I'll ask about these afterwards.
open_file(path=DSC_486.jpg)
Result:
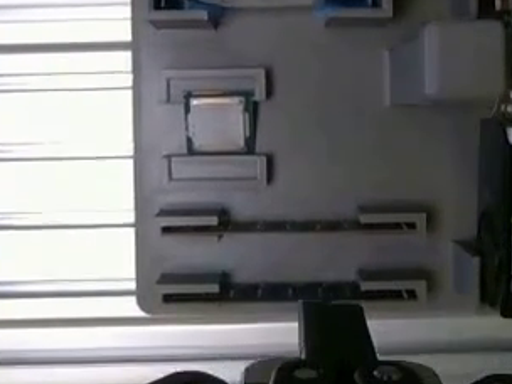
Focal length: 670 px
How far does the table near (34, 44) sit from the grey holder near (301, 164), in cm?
16.6 cm.
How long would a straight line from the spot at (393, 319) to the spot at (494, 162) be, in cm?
12.0 cm.
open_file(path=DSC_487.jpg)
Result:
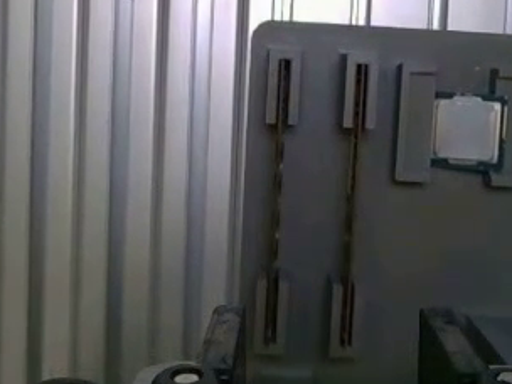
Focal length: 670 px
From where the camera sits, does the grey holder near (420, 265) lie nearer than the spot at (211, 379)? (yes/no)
No.
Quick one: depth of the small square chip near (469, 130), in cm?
31.8 cm.
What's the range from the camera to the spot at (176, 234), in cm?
34.4 cm.
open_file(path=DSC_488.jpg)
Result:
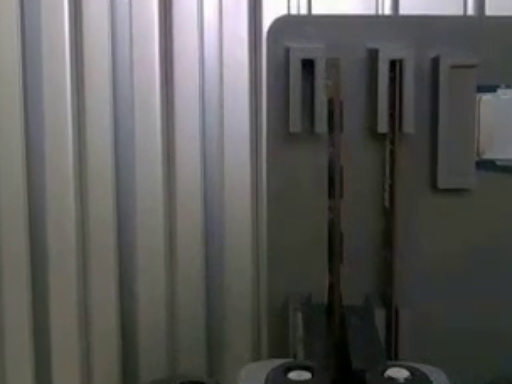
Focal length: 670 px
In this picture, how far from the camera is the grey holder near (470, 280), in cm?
30.2 cm.
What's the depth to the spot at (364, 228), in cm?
29.8 cm.
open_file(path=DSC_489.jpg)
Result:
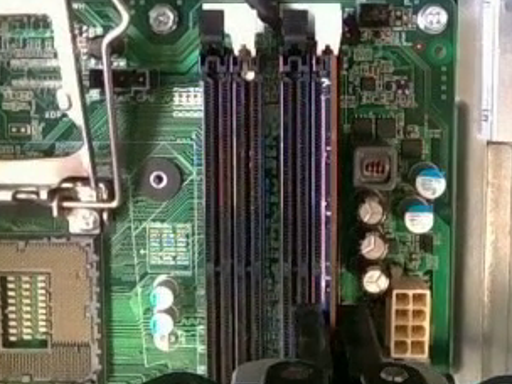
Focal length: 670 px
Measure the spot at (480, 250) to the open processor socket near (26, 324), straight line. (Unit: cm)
13.0 cm.
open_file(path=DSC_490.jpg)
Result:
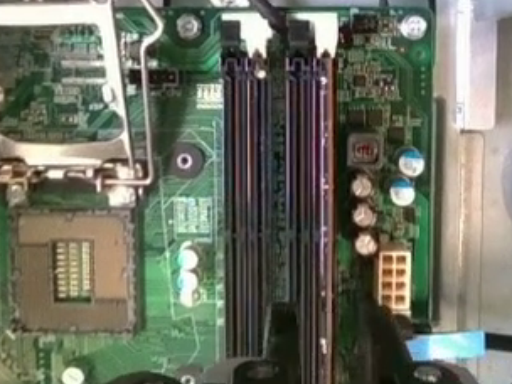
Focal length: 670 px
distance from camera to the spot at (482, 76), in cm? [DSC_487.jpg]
32.0 cm.
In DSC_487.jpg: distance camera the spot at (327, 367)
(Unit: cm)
34.7 cm.
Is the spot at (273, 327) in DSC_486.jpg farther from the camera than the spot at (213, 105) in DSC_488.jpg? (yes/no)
Yes.
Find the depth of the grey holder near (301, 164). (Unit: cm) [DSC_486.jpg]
37.0 cm.
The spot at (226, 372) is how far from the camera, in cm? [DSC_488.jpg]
31.9 cm.
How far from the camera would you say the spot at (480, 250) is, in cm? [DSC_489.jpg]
19.3 cm.
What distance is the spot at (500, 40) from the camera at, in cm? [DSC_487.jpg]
31.8 cm.
